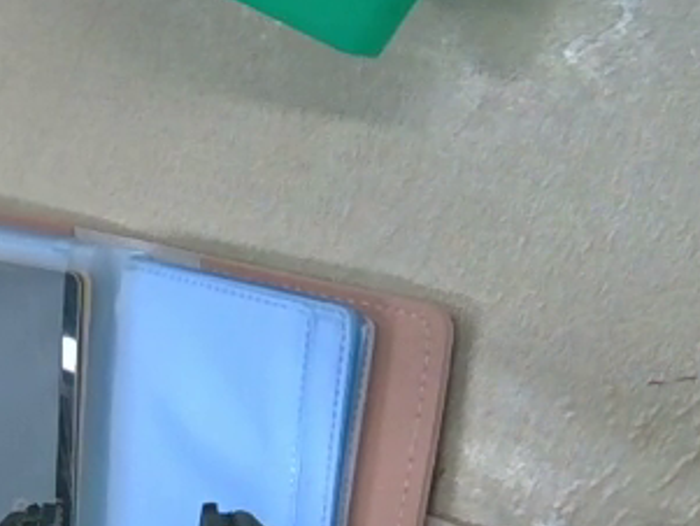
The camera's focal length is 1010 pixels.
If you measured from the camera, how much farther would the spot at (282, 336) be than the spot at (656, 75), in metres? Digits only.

0.027

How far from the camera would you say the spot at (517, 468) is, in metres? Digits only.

0.191

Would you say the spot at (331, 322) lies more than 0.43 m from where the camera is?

no

